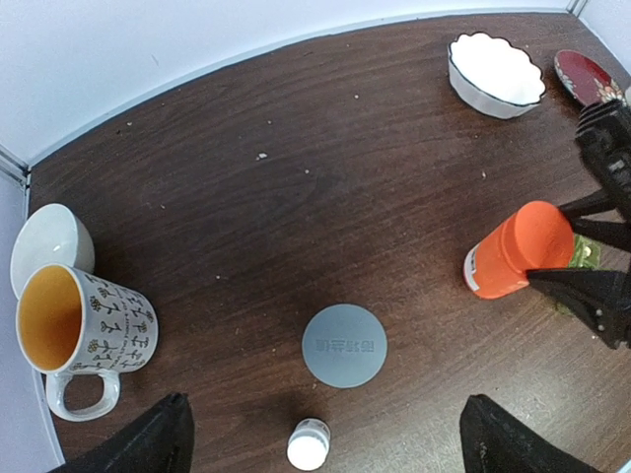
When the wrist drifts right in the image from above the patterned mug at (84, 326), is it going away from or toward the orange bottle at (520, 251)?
Toward.
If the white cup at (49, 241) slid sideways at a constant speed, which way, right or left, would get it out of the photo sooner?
Left.
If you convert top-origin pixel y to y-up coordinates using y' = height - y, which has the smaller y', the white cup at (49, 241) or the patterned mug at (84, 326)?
The patterned mug.
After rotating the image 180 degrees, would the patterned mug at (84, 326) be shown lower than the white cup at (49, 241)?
No.
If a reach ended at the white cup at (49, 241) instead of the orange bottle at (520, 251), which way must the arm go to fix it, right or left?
Right.
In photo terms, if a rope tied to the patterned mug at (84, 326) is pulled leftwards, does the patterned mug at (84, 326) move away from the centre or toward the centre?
Away from the centre.
